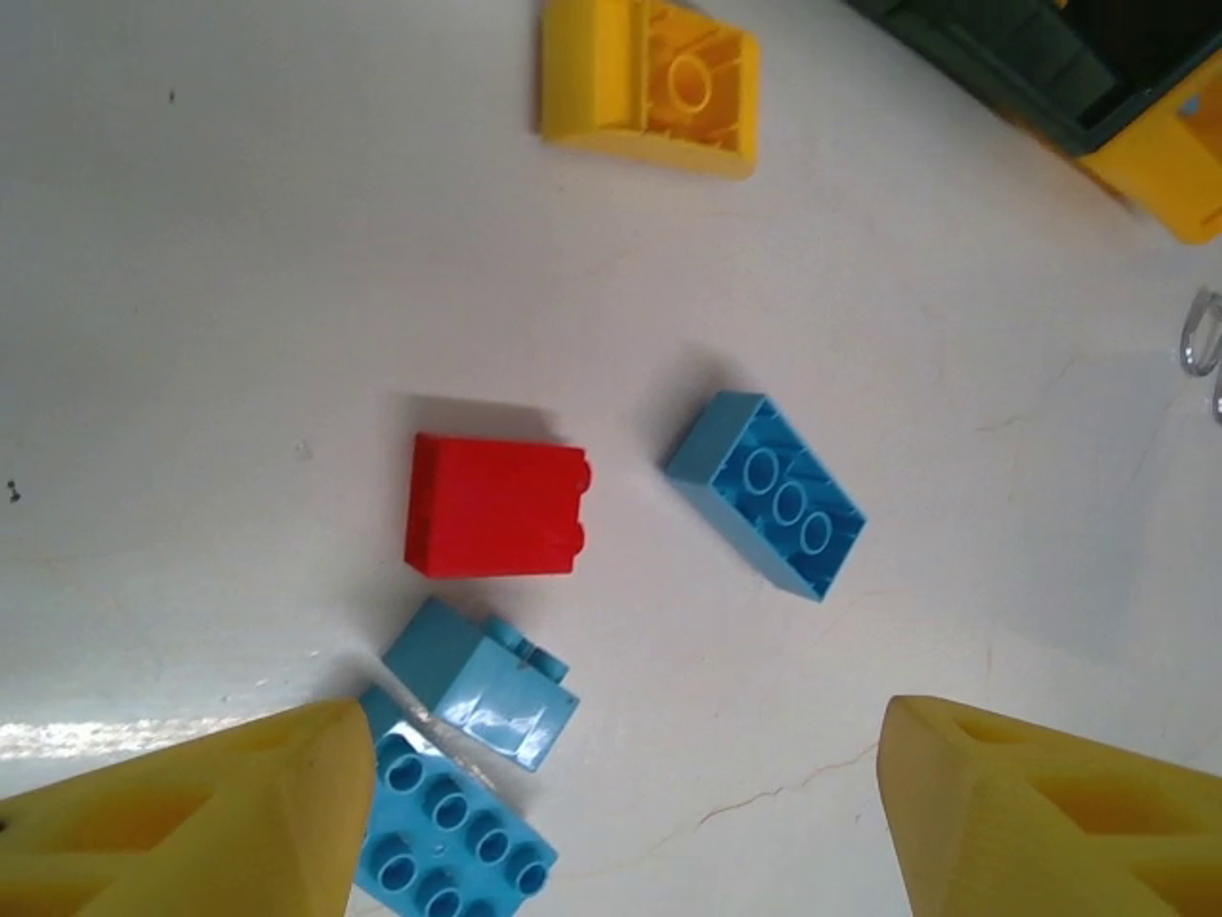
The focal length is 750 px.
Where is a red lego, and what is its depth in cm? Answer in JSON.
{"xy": [493, 507], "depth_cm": 17.2}
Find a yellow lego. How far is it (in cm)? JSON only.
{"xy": [652, 81], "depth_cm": 17.9}
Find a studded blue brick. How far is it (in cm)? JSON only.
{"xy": [745, 469], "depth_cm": 20.6}
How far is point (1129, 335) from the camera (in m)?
0.379
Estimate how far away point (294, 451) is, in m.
0.161
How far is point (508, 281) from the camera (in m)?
0.185
